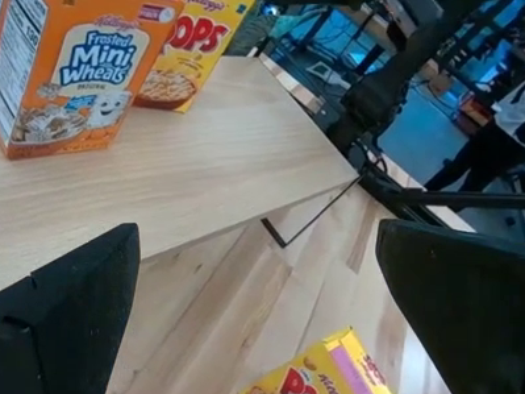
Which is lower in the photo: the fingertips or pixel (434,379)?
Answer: Pixel (434,379)
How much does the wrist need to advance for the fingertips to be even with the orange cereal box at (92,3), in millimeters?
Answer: 116 mm
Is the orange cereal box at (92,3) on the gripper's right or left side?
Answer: Left
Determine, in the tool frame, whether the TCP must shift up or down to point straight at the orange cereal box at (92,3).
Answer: Up
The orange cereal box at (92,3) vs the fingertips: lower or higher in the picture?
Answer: Higher
